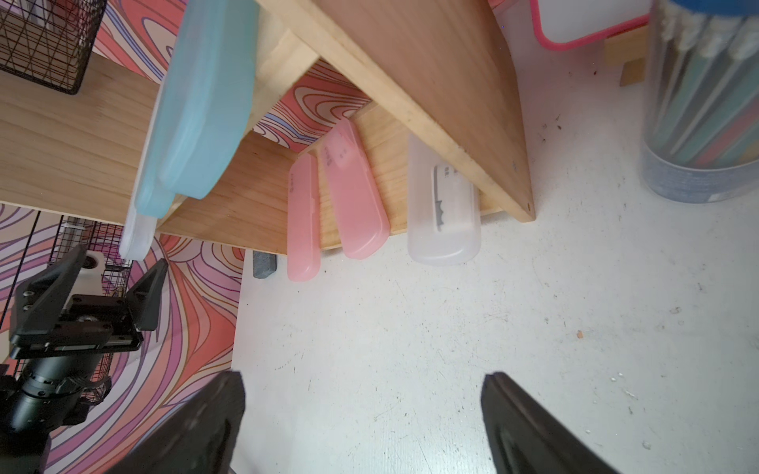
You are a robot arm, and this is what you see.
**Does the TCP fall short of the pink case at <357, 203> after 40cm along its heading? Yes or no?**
no

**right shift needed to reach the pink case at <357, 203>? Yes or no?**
no

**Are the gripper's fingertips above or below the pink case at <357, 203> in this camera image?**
below

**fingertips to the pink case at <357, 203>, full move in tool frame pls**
left by 1.6cm, then down by 3.7cm, then forward by 28.3cm

